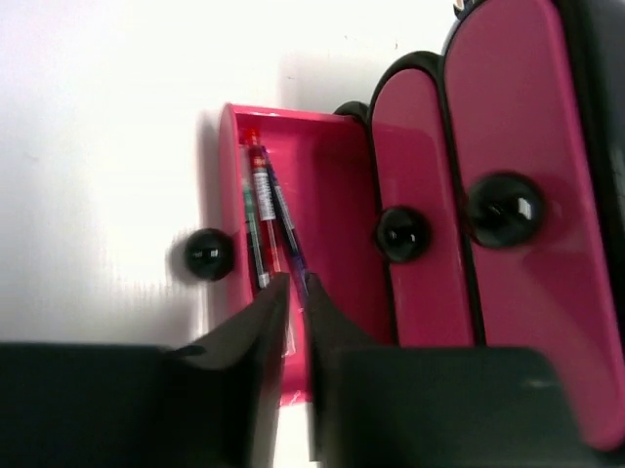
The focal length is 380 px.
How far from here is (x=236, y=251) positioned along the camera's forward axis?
0.210 meters

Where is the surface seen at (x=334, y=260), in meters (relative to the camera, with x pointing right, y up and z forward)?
(0.015, -0.015, 0.272)

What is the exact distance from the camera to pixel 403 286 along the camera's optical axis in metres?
0.202

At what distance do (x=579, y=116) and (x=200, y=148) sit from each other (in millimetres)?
201

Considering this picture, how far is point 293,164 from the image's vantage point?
0.269 meters

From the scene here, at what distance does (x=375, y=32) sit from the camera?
0.340m

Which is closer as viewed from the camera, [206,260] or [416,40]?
[206,260]

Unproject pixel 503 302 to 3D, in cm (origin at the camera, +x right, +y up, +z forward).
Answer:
(7.6, -2.5, 15.3)

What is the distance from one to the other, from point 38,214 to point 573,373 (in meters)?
0.250

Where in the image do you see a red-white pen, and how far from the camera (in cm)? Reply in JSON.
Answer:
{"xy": [262, 185], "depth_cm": 23.8}

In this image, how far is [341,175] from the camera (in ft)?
0.932

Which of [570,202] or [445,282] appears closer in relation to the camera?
[570,202]

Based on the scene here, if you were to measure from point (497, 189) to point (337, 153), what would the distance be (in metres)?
0.155

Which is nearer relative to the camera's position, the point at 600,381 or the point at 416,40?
the point at 600,381

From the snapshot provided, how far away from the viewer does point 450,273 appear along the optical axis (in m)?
0.176

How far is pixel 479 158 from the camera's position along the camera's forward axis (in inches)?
6.30

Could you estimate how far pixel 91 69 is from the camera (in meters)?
0.220

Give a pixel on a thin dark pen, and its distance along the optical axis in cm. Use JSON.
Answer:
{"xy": [286, 216], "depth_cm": 25.2}

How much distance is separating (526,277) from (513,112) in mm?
64

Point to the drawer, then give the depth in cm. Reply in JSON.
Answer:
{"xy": [337, 195], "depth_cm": 28.1}
